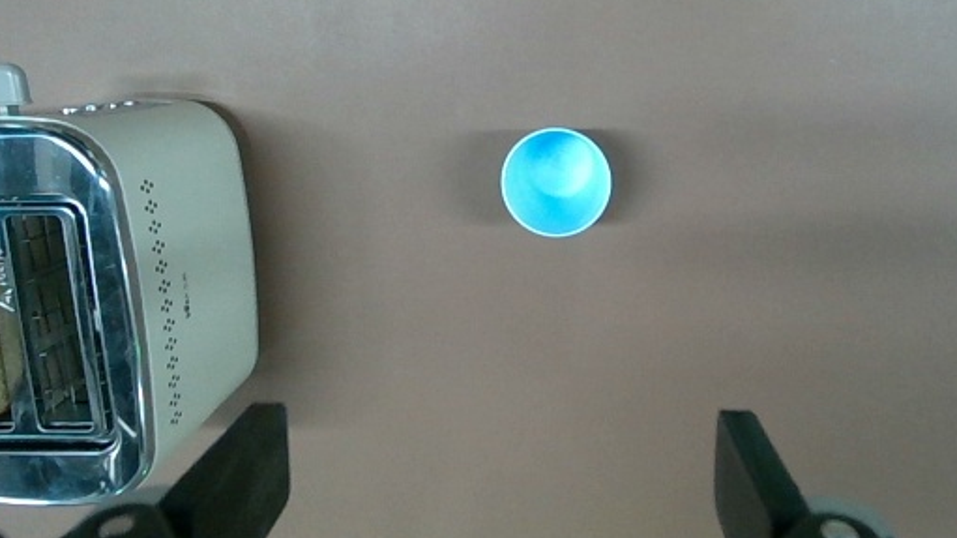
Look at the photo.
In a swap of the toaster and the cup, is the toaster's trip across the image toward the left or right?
right

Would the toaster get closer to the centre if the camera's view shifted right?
no

